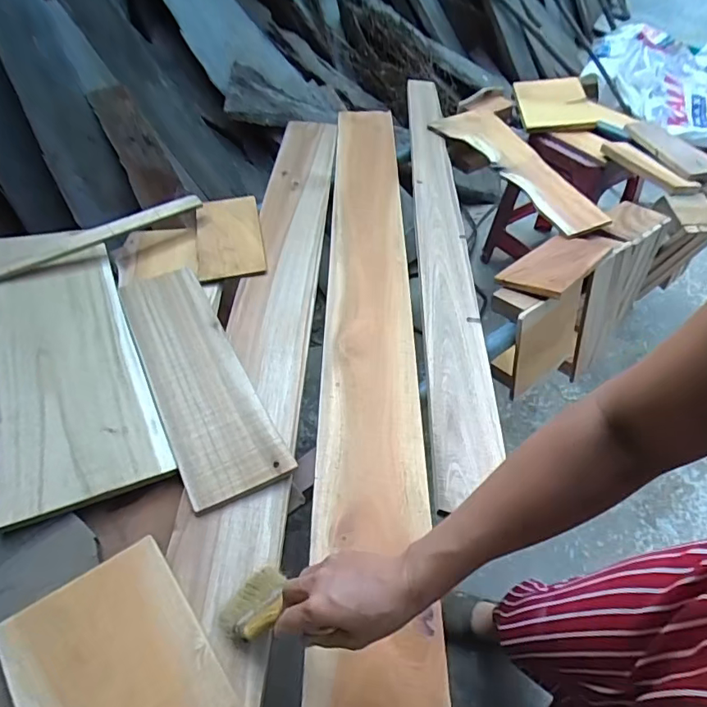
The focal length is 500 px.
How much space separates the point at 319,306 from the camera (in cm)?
167.0

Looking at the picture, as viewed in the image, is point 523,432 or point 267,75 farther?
point 267,75

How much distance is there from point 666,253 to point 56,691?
1.365 meters

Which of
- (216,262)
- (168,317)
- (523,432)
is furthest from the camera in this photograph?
(523,432)

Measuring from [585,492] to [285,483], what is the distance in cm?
44.6

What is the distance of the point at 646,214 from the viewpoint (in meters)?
1.110

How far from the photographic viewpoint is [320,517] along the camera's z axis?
687mm

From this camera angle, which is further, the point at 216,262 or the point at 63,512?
the point at 216,262

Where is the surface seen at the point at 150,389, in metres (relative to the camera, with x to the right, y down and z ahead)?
(-0.322, 0.058, 0.788)

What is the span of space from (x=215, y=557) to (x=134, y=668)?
14.0 cm

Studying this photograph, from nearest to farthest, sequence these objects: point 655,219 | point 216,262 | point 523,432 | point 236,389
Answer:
point 236,389 < point 216,262 < point 655,219 < point 523,432

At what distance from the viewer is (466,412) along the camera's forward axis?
2.579 ft

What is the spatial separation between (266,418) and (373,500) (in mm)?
199

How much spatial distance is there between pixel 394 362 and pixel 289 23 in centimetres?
155.5

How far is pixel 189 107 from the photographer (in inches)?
61.35

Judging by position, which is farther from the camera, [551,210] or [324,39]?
[324,39]

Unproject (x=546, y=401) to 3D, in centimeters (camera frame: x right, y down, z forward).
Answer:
(55.8, 13.8, 143.2)

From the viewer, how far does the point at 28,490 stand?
2.117 feet

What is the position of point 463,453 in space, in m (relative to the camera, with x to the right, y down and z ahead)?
(0.165, 0.150, 0.742)

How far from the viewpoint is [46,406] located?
0.739m

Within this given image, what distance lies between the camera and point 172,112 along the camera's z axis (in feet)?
4.810

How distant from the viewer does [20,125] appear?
1243mm

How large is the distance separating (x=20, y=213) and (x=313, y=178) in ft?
2.643
